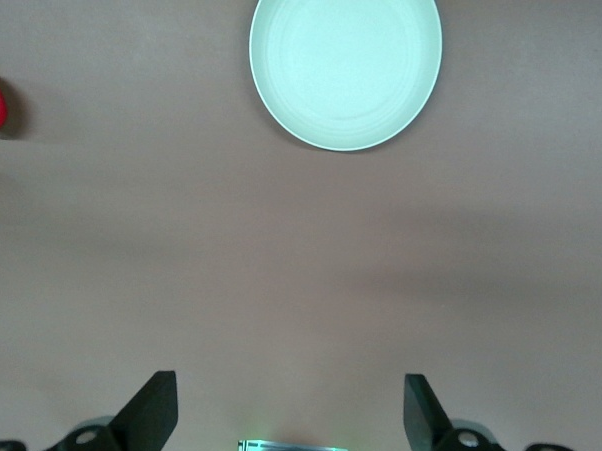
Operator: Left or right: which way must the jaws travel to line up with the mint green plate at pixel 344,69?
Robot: right
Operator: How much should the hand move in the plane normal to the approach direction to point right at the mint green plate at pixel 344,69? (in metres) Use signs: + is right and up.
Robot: [0.045, 0.234]
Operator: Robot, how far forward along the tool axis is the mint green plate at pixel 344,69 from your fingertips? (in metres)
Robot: 0.341
